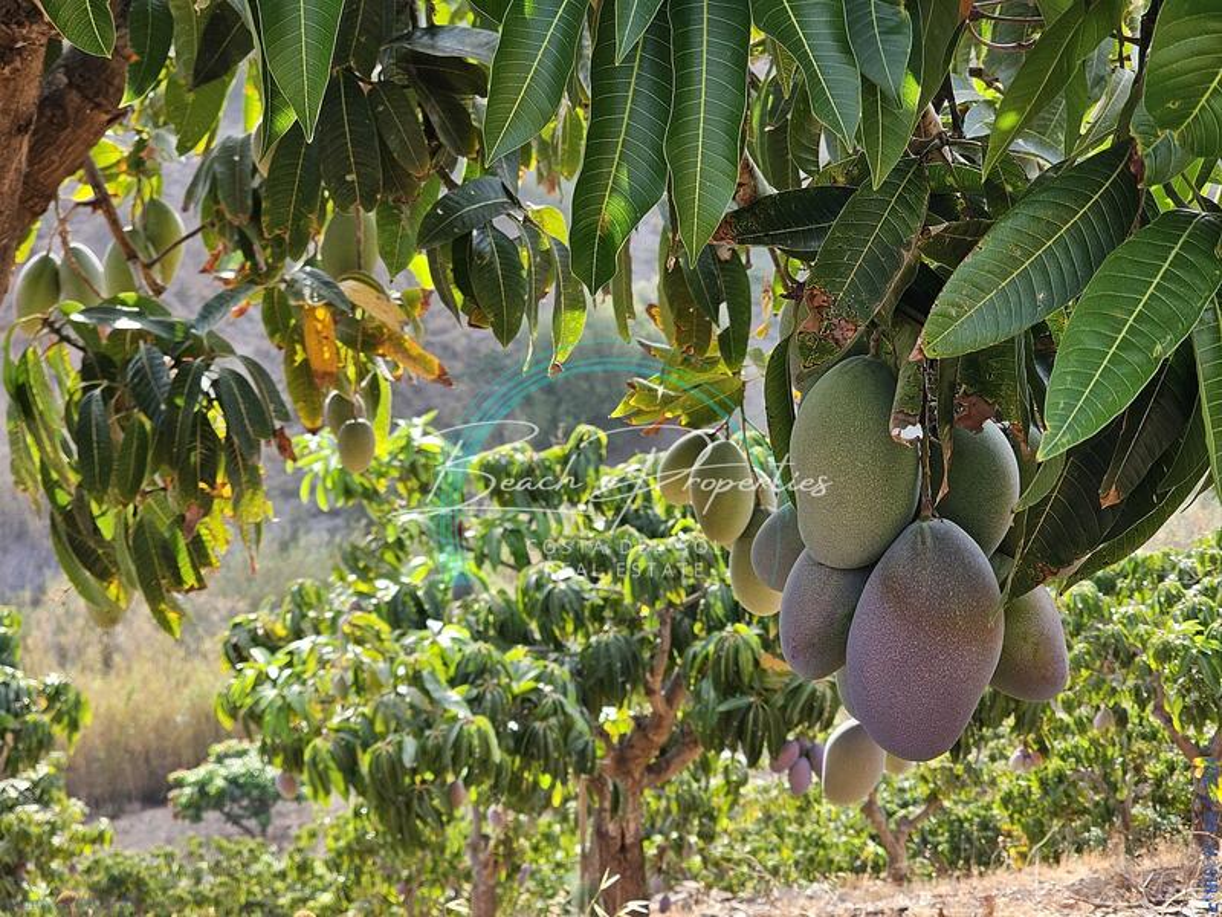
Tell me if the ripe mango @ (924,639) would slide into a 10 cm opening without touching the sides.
Yes
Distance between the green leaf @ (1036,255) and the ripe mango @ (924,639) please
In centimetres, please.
Around 21.2 cm
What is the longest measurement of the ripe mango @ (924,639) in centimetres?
Around 13.0 cm
